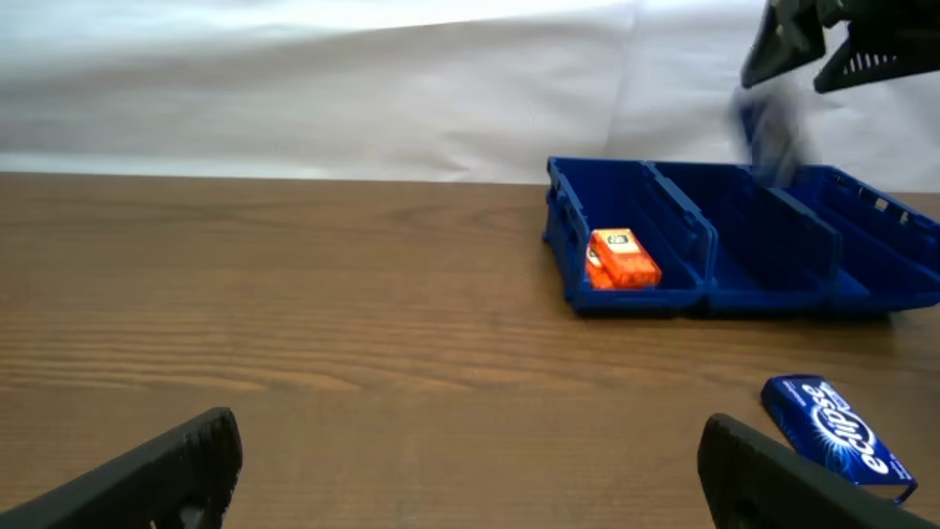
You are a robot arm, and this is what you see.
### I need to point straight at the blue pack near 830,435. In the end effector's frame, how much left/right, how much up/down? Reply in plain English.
Move the gripper 0.202 m right and 0.132 m down.

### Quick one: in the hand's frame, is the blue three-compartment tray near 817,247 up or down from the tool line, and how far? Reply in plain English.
Move 0.080 m down.

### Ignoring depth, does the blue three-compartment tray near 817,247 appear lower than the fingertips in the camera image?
No.

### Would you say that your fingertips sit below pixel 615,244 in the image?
Yes.

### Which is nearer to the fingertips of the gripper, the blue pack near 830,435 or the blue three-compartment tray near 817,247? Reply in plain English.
the blue pack

